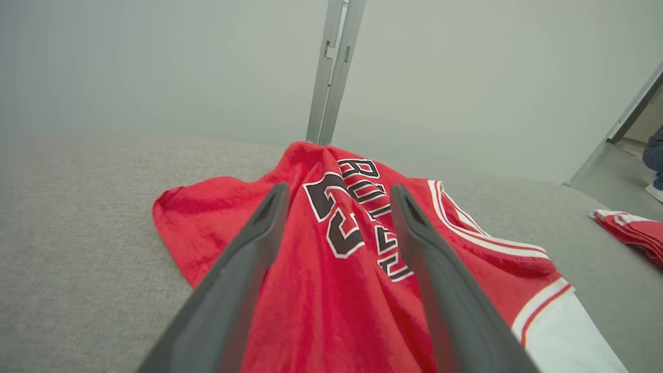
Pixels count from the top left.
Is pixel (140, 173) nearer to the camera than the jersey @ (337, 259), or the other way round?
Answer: The jersey @ (337, 259)
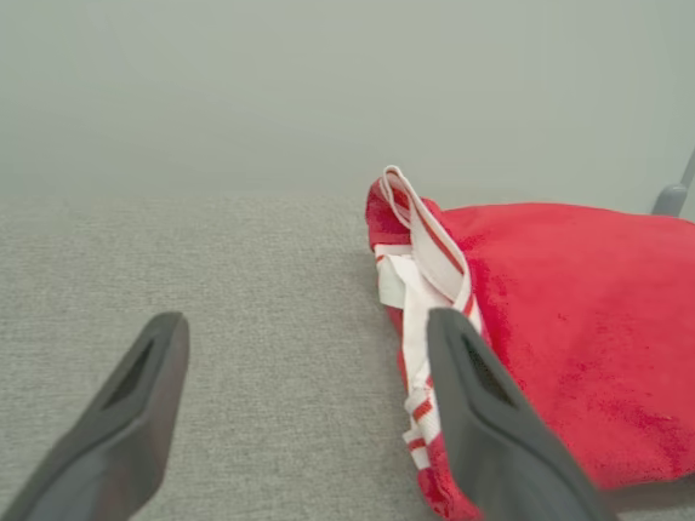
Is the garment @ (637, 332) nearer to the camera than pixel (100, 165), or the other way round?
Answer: The garment @ (637, 332)
